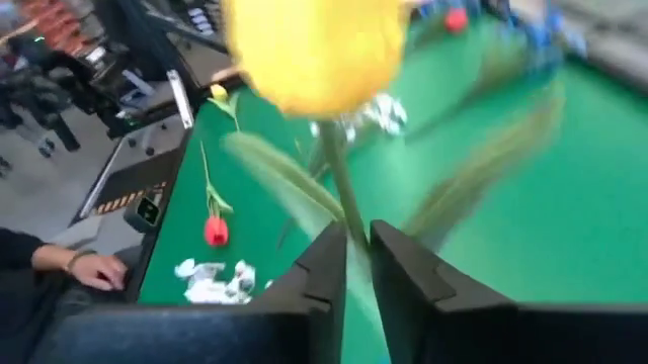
Can you measure the bud @ <315, 51> to the spot at pixel <323, 289>? I need it in inches. Digits only. Answer: 2.0
depth from camera for the spot at pixel <420, 29>
I need it in inches. Digits only. Answer: 29.1
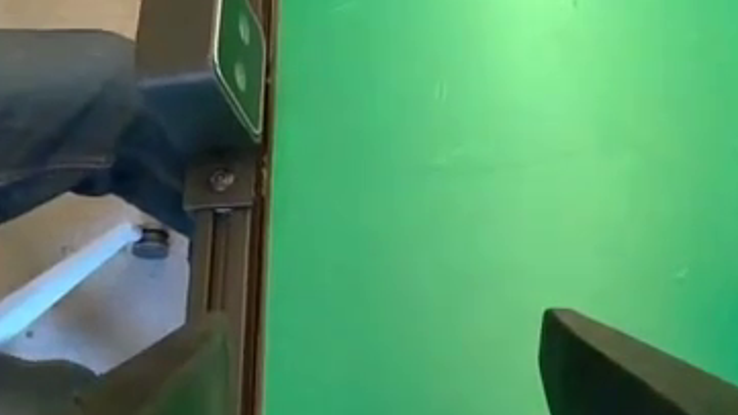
Can you measure the spot at pixel <411, 99> to the spot at pixel <244, 338>? I need it in inches. Digits only. Answer: 3.9
depth from camera for the spot at pixel <244, 338>
I need it in inches. Digits only. Answer: 7.8
